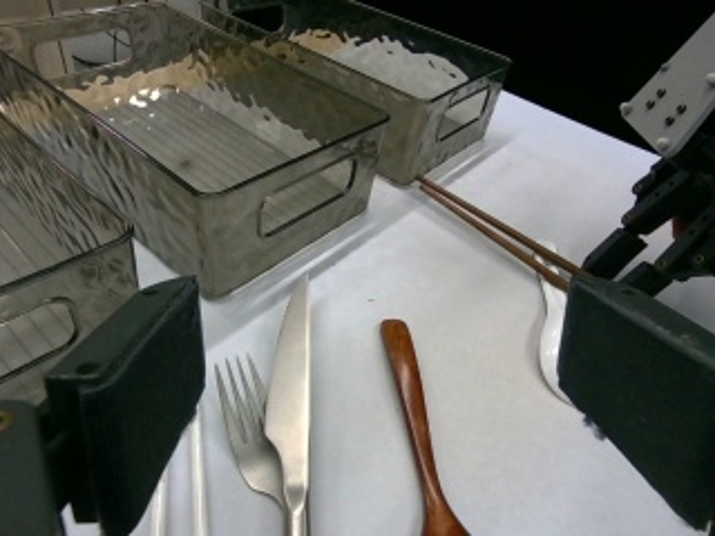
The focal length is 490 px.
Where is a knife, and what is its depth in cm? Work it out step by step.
Position in the image: (289, 385)
Opposite edges: (267, 405), (309, 405)
Size in the image = 309 - 267 = 42 px
Physical size ≈ 2.0 cm
Depth = focal length · physical size / size in the image = 490 · 2.0 / 42 = 23.3 cm
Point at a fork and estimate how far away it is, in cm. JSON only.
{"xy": [244, 414], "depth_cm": 22.7}
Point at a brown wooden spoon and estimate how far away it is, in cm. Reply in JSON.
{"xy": [398, 333], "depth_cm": 27.5}
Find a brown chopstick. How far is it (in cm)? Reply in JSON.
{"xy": [461, 206], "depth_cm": 38.1}
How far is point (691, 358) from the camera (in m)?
0.068
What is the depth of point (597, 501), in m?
0.229
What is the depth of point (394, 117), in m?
0.367
